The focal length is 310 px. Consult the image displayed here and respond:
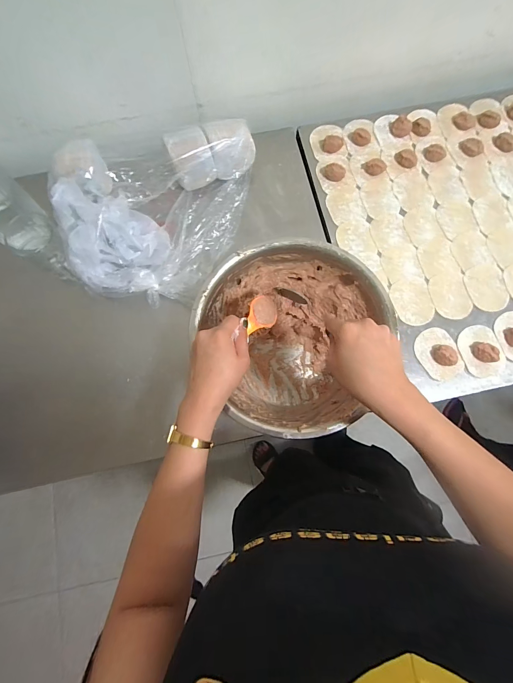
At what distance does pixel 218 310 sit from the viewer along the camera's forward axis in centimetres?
50.3

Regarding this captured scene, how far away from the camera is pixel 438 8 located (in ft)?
1.88

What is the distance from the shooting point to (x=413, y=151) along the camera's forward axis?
0.62 m

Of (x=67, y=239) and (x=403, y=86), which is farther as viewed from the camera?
(x=403, y=86)

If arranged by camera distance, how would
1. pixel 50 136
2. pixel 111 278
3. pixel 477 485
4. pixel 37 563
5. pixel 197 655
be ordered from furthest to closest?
pixel 37 563 > pixel 50 136 > pixel 111 278 > pixel 197 655 > pixel 477 485

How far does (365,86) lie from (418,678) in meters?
0.88

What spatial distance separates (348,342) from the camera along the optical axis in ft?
1.03

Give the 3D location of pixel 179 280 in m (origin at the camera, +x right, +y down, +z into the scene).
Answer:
(-0.138, -0.108, 0.546)

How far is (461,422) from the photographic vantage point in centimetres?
119.2

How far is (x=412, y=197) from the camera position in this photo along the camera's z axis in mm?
612

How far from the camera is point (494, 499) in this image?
26.4cm

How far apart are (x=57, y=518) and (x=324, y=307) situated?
136.4 centimetres

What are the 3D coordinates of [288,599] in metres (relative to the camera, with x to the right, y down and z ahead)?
(0.036, 0.292, 0.347)

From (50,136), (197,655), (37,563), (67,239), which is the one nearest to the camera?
(197,655)

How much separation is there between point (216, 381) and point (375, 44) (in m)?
0.74

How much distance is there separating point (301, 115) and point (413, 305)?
1.537 feet

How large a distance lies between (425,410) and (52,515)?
1.46 metres

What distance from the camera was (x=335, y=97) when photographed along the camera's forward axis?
655mm

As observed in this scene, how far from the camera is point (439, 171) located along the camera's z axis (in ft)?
2.05

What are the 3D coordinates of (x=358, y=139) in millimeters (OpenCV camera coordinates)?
(209, -414, 629)

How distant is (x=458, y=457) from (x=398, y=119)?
666 mm

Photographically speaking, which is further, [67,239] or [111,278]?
[111,278]

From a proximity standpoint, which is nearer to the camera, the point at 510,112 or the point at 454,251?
the point at 454,251
